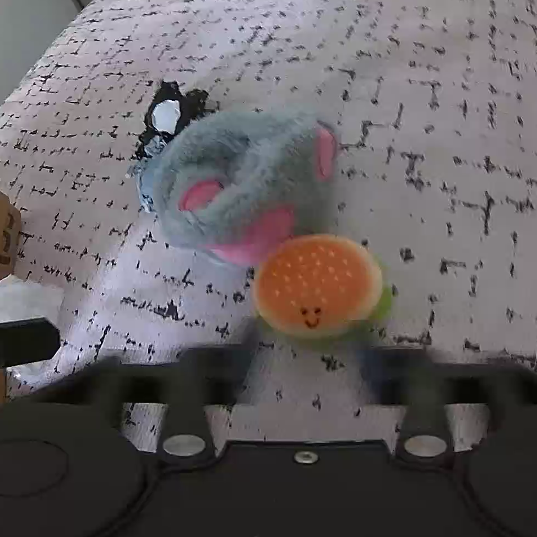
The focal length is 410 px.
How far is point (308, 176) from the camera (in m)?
0.192
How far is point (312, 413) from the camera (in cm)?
18.1
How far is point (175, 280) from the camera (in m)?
0.237
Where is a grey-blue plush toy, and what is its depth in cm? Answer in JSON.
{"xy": [243, 182], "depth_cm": 18.2}
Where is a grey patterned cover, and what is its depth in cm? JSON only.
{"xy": [531, 164], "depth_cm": 22.4}
